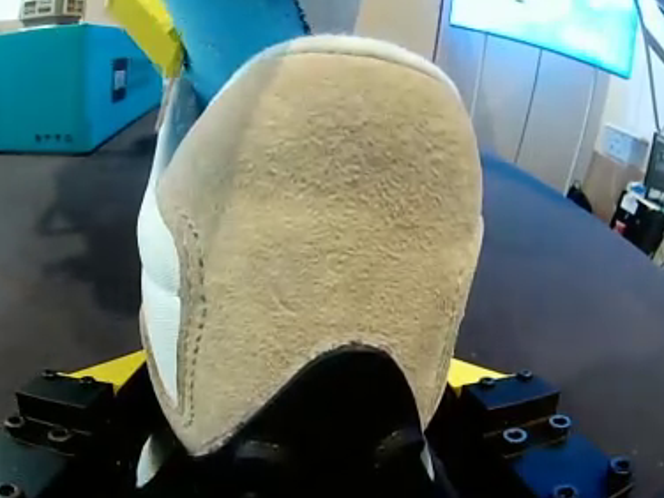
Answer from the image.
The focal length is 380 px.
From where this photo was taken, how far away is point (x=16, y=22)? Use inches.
98.5 in
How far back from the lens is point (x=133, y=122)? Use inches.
18.2 in
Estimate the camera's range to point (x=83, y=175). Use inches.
11.0 in
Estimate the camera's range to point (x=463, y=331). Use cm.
19.1 cm
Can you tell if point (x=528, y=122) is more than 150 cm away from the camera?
Yes
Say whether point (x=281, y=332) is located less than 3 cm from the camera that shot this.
No
